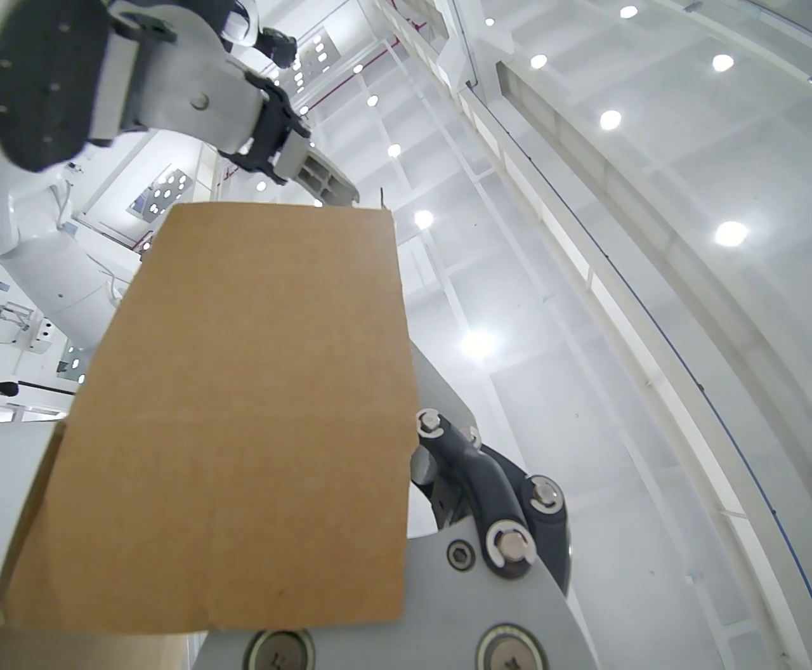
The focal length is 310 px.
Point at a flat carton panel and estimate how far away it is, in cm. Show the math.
Pixel: (255, 412)
Endpoints: (70, 412), (414, 429)
Size in pixels = sqrt((414 - 70)^2 + (429 - 412)^2) = 344 px
Actual size ≈ 7.0 cm
Distance = focal length * actual size / size in pixels = 310 * 7.0 / 344 = 6.3 cm
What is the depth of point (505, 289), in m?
5.187
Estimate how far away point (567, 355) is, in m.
4.530
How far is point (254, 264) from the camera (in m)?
0.088
